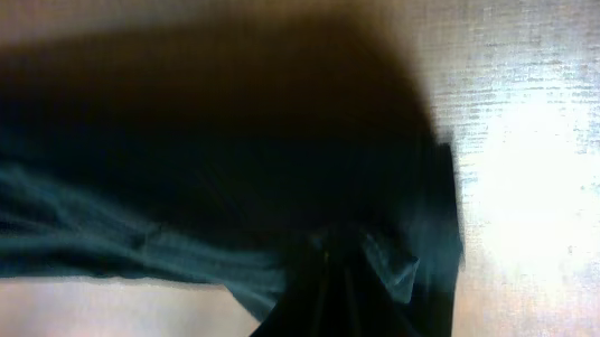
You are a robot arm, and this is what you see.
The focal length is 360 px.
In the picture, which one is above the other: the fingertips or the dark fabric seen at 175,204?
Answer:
The dark fabric seen at 175,204.
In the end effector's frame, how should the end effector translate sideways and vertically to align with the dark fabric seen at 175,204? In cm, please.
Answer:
7.9 cm to the left; 3.2 cm down.
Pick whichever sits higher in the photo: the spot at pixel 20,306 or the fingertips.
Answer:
The fingertips.
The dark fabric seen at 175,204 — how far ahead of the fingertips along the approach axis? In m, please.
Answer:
0.073 m.
